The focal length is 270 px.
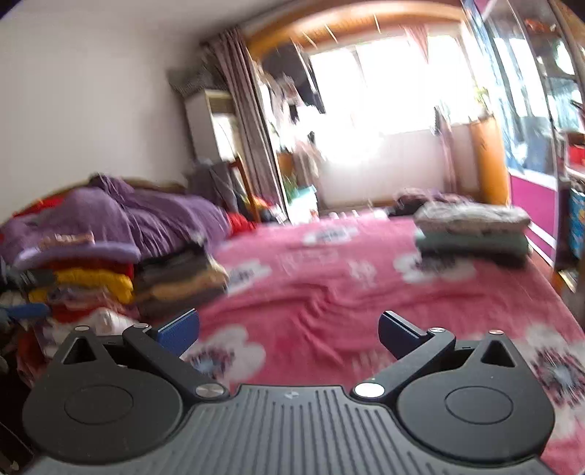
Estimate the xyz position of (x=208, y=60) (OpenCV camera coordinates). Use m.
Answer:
(-0.833, -1.928, 2.232)

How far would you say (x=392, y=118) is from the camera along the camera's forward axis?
9.958 feet

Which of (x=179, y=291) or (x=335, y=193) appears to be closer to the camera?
(x=179, y=291)

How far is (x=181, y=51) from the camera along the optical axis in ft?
6.867

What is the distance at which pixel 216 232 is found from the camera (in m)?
1.130

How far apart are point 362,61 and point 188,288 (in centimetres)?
360.8

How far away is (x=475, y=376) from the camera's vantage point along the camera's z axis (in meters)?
0.057

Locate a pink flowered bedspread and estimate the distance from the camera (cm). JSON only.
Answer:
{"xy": [329, 292], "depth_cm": 59.1}

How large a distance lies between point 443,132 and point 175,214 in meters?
3.157

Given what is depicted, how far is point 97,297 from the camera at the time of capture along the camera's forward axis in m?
0.478

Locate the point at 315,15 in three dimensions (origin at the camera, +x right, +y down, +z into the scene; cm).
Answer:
(23.4, -215.1, 182.8)

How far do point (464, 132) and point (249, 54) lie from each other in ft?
8.659

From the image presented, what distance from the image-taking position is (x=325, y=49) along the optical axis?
2.890m

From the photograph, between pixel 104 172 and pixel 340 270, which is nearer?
pixel 340 270

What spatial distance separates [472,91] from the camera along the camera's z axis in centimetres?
232.8

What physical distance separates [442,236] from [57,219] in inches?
46.61

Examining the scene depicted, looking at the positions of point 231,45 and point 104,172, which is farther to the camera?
point 231,45

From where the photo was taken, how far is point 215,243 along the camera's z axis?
1127 mm

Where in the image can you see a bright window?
(384,91)
